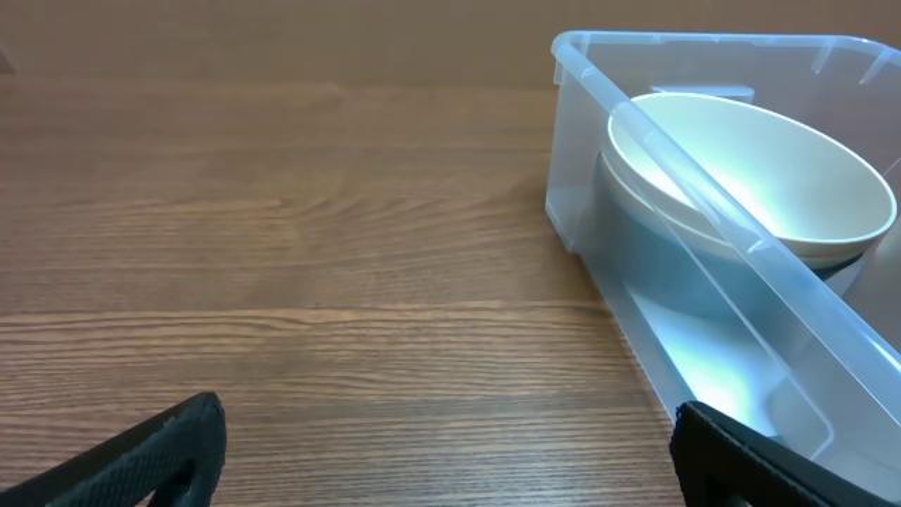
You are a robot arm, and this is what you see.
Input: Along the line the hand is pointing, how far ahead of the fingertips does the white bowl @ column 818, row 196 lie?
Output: About 22.9 cm.
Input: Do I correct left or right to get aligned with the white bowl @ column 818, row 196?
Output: Right.
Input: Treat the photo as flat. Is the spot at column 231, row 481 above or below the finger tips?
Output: Below.
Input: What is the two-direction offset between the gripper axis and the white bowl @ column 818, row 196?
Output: 25.3 cm right and 2.9 cm down.
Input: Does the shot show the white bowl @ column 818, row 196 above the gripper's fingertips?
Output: Yes.
